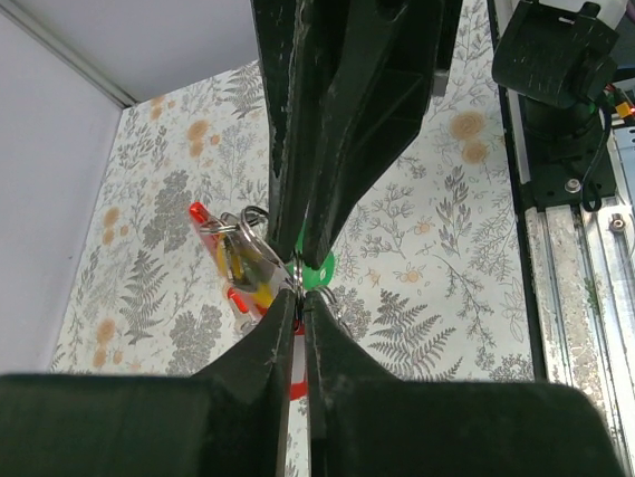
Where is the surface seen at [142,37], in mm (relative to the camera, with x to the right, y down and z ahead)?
(-320, -367, 784)

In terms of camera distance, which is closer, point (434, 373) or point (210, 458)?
point (210, 458)

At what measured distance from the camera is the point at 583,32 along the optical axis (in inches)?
13.28

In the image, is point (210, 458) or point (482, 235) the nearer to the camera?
point (210, 458)

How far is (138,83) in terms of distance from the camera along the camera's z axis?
888mm

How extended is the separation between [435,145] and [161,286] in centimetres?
43.5

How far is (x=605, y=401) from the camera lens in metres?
0.361

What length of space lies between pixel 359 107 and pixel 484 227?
37.7 cm

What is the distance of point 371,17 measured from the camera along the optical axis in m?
0.118

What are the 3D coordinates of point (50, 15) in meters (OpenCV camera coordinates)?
(-0.467, -0.391, 0.744)

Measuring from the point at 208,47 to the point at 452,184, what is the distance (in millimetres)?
552

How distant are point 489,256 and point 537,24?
0.214m

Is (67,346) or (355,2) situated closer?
(355,2)

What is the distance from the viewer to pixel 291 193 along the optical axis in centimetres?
13.7

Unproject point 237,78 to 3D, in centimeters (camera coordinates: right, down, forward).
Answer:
(-14.1, -27.9, 75.9)

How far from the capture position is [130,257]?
2.303ft

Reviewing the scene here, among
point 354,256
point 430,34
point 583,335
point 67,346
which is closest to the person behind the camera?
point 430,34

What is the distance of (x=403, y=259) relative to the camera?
0.489 m

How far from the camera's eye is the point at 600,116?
0.453 m

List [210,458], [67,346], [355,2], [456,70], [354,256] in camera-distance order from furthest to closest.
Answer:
1. [67,346]
2. [456,70]
3. [354,256]
4. [355,2]
5. [210,458]

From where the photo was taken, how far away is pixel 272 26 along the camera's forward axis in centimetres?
12.7

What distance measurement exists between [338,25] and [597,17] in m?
0.311

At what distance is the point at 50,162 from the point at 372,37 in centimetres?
81.7
